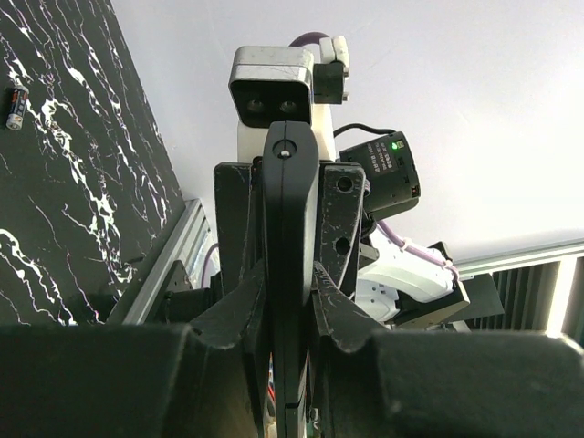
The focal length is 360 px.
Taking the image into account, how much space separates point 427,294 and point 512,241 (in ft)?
1.62

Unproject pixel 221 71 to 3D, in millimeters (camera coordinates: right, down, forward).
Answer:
(-129, -269, 632)

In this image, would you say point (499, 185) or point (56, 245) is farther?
point (499, 185)

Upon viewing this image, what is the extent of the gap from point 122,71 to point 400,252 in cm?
46.7

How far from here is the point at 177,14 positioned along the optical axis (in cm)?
58.7

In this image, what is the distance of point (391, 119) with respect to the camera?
686 millimetres

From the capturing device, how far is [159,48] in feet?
2.00

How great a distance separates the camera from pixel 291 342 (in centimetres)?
10.8

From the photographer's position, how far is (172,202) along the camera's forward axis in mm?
619

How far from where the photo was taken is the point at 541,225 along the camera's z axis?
2.639ft

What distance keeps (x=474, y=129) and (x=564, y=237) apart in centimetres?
37.3

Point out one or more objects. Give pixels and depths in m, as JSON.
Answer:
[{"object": "remote control", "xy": [290, 274], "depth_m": 0.095}, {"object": "dark battery", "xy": [16, 107], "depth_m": 0.297}]

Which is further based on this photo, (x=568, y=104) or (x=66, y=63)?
(x=568, y=104)

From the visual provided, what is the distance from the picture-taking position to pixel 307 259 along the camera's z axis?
0.10 metres

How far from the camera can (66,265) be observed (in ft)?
1.09

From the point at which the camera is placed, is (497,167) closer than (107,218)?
No

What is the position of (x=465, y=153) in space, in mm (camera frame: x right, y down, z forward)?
(351, -140, 719)

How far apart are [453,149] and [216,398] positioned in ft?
2.50
